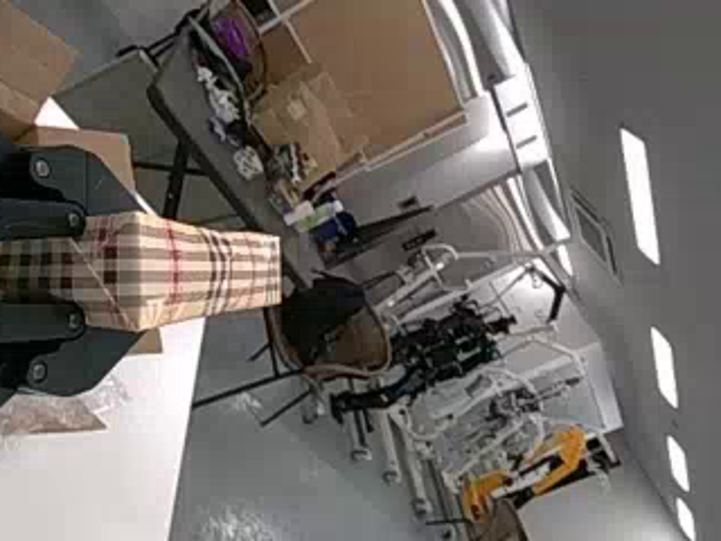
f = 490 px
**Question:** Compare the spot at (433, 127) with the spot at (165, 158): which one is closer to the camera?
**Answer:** spot at (165, 158)

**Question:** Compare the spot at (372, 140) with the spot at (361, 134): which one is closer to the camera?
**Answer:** spot at (361, 134)

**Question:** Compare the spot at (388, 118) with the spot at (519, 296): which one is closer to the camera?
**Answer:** spot at (388, 118)

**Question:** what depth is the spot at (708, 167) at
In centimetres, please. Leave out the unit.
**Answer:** 283

